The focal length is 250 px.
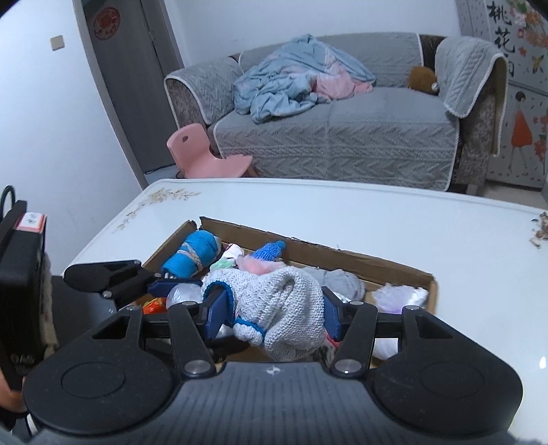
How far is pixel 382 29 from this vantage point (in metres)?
1.034

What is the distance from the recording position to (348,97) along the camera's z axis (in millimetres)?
1108

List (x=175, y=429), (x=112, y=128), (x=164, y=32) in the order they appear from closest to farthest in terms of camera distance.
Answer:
(x=175, y=429), (x=112, y=128), (x=164, y=32)

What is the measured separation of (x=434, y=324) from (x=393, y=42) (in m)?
1.587

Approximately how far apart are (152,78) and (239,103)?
1081mm

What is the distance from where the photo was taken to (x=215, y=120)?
1275 mm

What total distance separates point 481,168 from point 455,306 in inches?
40.47

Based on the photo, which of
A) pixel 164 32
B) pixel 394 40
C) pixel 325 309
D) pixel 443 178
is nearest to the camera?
pixel 325 309

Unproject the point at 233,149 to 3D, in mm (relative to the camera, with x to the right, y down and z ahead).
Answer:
(-198, -424, 1231)

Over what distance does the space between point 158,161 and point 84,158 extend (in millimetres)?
1095

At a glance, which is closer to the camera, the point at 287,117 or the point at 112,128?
the point at 287,117

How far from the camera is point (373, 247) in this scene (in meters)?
0.306

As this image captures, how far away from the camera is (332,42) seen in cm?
117.1

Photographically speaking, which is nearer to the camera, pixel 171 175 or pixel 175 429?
pixel 175 429

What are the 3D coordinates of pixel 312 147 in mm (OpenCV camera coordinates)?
(178, -378, 1069)

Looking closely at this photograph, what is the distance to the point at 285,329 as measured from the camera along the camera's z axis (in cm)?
11.7

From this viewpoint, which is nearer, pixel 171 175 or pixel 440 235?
pixel 440 235

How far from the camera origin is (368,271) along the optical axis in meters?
0.239

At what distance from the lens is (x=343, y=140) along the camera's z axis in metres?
0.996

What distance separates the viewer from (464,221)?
0.291 m

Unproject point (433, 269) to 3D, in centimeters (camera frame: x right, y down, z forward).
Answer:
(19.1, 4.3, 25.5)

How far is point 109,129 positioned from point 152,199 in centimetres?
105.9

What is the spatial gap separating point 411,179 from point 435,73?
647 mm
